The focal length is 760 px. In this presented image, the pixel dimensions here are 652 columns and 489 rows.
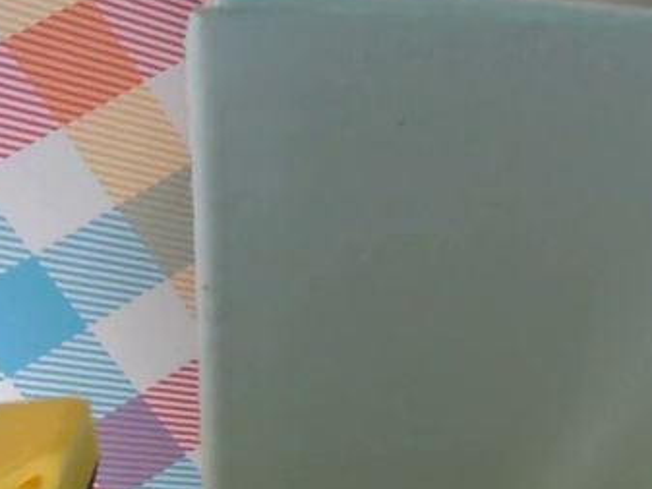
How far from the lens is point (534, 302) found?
0.197 feet

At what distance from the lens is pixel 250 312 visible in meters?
0.061

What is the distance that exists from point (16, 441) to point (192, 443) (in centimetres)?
66.8

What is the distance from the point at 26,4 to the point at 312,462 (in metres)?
0.735

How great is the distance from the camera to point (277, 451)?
62 millimetres

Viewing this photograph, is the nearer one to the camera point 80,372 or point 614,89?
point 614,89

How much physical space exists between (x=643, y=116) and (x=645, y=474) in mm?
31

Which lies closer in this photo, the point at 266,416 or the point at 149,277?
the point at 266,416

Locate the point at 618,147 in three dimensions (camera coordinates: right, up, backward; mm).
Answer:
(23, 8, -58)

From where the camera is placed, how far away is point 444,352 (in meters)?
0.061

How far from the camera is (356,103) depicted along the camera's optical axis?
0.058 metres

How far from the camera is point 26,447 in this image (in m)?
0.176

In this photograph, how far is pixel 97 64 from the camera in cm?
73.4

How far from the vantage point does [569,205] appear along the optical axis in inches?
2.31

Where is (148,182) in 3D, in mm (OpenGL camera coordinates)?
(-170, 60, -765)

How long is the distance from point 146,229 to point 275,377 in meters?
0.731

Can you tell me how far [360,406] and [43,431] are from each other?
136mm

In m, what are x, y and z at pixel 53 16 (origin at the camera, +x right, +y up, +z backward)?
(-0.242, 0.205, -0.718)

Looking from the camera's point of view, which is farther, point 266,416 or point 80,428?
point 80,428

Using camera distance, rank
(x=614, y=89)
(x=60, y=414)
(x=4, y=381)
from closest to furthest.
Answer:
(x=614, y=89) → (x=60, y=414) → (x=4, y=381)

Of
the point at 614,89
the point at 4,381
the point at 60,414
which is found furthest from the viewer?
the point at 4,381

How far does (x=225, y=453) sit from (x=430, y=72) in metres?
0.034

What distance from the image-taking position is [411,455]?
62 mm
